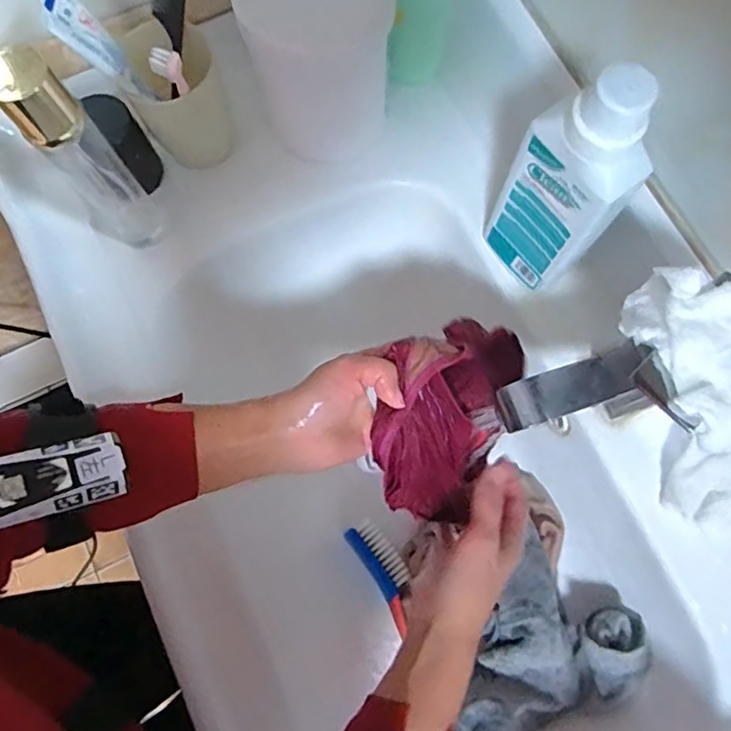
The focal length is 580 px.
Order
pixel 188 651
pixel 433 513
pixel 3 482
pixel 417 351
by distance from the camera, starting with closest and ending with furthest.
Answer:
pixel 3 482, pixel 417 351, pixel 433 513, pixel 188 651

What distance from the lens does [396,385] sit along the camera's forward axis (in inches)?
14.87

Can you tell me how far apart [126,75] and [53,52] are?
0.11m

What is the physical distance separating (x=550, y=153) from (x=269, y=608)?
42.4 cm

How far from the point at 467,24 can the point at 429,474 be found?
0.36 meters

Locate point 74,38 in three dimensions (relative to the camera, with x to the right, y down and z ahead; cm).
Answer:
(-19.1, -21.6, 38.5)

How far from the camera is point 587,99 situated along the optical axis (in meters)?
0.32

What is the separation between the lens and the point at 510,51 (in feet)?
1.59

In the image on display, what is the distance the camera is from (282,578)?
0.52 meters

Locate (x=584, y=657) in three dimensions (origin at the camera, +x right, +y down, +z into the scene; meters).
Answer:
(0.178, 0.238, 0.476)

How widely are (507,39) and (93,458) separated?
0.45m

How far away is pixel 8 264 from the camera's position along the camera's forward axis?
684mm

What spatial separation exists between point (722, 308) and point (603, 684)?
1.053 ft

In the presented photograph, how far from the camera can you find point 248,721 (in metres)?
0.47

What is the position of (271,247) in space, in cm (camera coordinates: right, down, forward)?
(-8.3, -10.4, 51.7)

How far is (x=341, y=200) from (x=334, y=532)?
0.977 feet

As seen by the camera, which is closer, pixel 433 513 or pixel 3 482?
pixel 3 482

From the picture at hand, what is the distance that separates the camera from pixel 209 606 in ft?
1.66

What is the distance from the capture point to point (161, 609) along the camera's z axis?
1.638ft

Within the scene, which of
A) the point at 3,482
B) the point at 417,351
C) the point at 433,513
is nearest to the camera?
the point at 3,482

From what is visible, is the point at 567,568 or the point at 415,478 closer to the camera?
the point at 415,478

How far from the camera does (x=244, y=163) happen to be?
517 mm

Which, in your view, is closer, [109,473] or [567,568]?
[109,473]
